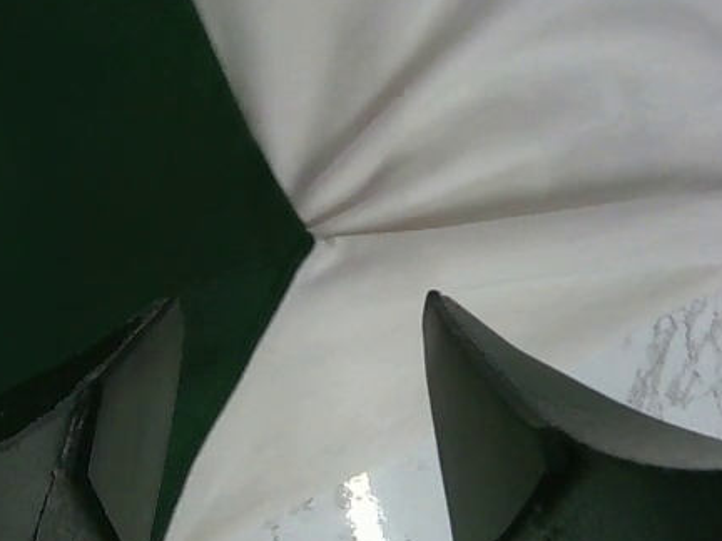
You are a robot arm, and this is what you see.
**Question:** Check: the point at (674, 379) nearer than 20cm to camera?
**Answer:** No

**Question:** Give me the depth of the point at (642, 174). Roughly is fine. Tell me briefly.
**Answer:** Maybe 26cm.

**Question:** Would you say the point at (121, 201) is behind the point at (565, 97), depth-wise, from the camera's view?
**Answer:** No

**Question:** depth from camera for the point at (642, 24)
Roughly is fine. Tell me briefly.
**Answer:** I'd estimate 24cm.

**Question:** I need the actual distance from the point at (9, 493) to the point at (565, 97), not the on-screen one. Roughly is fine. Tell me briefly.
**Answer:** ~22cm

